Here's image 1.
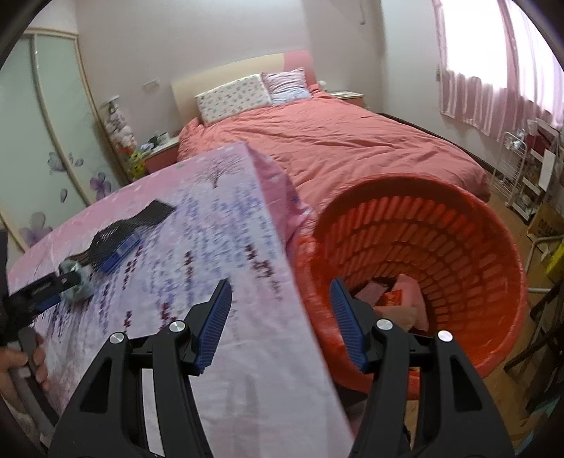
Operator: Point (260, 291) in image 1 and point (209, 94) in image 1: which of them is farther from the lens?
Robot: point (209, 94) in image 1
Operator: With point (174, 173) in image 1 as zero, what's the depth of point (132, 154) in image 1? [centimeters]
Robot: 135.7 cm
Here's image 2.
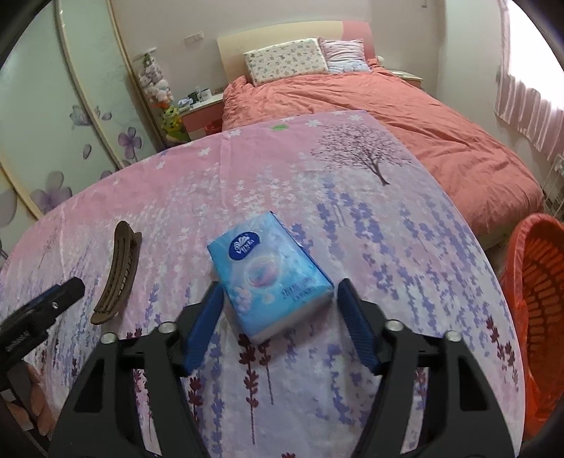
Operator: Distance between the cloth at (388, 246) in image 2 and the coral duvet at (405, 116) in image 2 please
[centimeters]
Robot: 104.0 cm
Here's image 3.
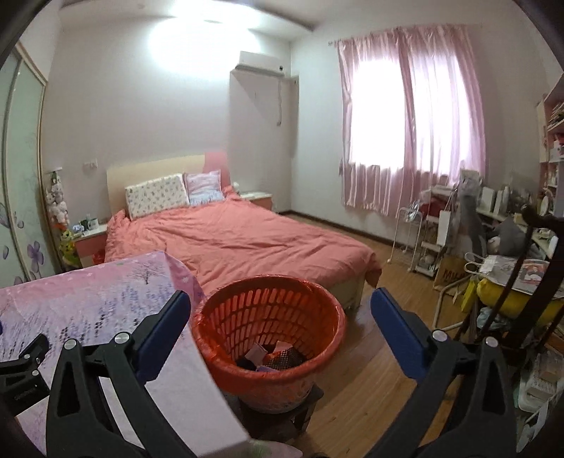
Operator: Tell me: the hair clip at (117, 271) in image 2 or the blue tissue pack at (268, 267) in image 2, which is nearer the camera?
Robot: the blue tissue pack
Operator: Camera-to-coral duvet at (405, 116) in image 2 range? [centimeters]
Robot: 83.6 cm
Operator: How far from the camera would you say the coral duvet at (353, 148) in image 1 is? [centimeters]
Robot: 92.6 cm
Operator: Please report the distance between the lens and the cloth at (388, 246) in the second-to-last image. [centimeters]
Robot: 14.0 cm
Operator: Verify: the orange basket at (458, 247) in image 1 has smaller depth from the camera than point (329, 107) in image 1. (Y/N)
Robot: Y
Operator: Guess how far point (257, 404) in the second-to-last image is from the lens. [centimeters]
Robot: 9.0 cm
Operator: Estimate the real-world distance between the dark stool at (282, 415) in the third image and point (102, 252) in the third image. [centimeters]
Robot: 211.6 cm
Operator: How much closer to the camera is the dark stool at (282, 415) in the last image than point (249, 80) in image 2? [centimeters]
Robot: 118.3 cm
